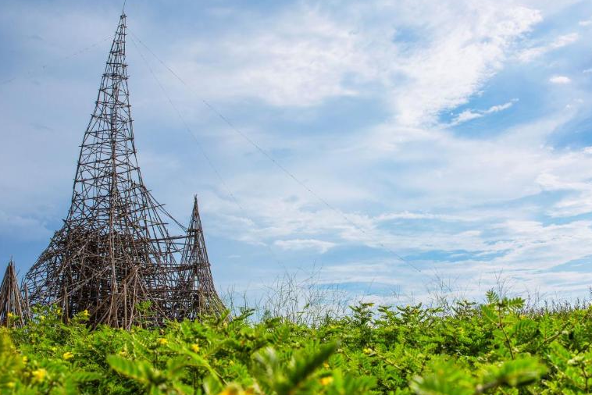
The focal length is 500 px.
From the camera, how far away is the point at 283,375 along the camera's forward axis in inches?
43.2

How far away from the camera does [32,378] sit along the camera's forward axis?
1.68m

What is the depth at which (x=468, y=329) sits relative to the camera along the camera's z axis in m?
3.48

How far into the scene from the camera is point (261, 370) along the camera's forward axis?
104cm

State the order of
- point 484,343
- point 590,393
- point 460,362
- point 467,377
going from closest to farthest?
1. point 467,377
2. point 590,393
3. point 460,362
4. point 484,343

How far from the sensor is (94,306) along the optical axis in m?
16.5

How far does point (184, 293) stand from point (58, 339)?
10826 mm

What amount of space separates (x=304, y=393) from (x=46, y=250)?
17.7 metres

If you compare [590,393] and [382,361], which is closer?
[590,393]

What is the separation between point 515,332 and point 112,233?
15446 mm

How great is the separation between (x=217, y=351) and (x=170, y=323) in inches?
48.9

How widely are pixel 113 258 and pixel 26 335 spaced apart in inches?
410

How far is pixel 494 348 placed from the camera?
2763 millimetres

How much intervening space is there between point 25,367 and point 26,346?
2.19m

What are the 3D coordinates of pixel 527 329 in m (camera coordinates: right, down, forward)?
(1.20, 0.69, 2.69)

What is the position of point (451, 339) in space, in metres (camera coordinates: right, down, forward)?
(1.05, 0.96, 3.47)

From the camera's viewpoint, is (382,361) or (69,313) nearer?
(382,361)

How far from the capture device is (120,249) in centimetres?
1639

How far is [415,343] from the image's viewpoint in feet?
11.3

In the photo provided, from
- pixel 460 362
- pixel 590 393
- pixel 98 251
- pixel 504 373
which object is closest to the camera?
pixel 504 373

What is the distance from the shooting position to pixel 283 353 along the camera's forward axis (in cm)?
212

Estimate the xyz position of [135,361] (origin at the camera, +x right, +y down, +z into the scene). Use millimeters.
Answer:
(-704, 714, 2223)
